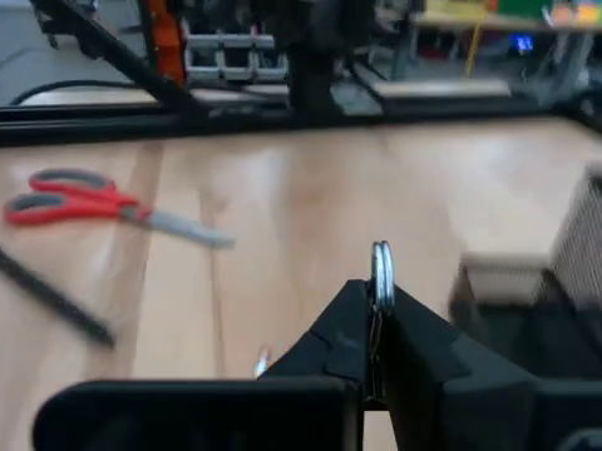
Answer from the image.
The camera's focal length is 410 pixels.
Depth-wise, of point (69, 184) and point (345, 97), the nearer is point (69, 184).
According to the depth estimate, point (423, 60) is 4.1 m from the camera.
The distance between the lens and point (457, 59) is 4.1 m.
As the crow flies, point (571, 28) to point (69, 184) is 2.5 m.
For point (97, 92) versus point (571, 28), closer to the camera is point (97, 92).
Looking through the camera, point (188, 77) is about 2.1 m away.
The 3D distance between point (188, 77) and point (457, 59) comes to 3.2 m.
